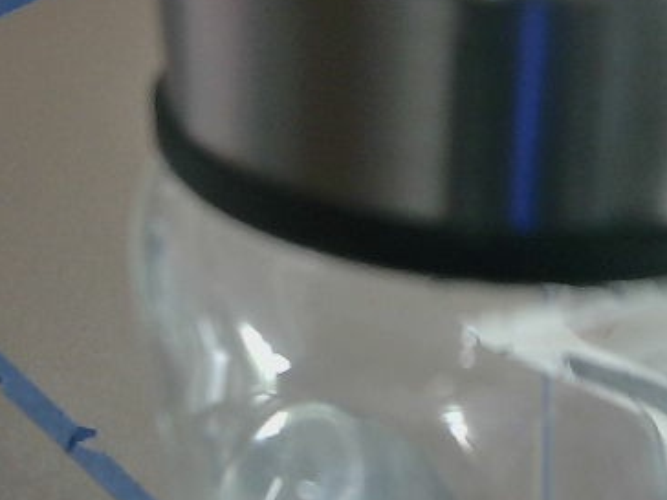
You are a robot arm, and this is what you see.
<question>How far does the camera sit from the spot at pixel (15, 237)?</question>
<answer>about 0.284 m</answer>
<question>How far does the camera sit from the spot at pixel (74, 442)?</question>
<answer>about 0.260 m</answer>
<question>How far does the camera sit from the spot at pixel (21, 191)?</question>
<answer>about 0.297 m</answer>
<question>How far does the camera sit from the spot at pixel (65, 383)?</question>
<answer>about 0.269 m</answer>
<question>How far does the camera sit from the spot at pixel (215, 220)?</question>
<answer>about 0.340 m</answer>
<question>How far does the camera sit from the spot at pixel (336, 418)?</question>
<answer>about 0.261 m</answer>
